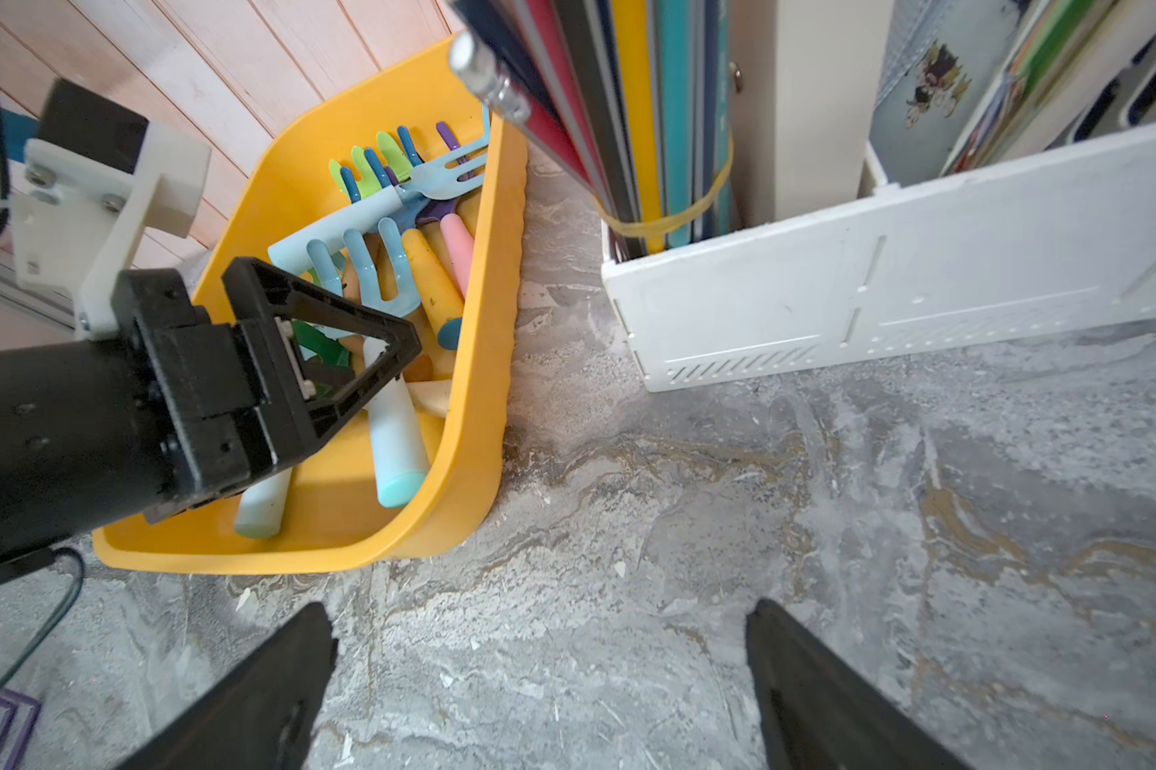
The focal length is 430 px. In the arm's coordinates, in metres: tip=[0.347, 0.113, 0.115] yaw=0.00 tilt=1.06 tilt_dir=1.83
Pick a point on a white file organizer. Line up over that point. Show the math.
White file organizer: pixel (1033, 245)
Going straight down, the gripper lands at: (649, 642)
Error right in the image ≈ 0.141 m
Error up in the image ≈ 0.097 m
Image right, in the arm's axes = (cos(yaw), sin(yaw)) = (cos(0.00), sin(0.00)) = (1.000, 0.000)
Image up, in the arm's axes = (-sin(yaw), cos(yaw)) = (0.000, 1.000)
Move = error right × image right + error up × image up = 0.141 × (1.000, 0.000) + 0.097 × (0.000, 1.000) = (0.141, 0.097) m
Goal = tip + move = (0.347, 0.113) + (0.141, 0.097) = (0.488, 0.210) m
Length of the move = √(0.141² + 0.097²) = 0.171 m
Already lined up (within 0.02 m)? 0.171 ≥ 0.02, so no
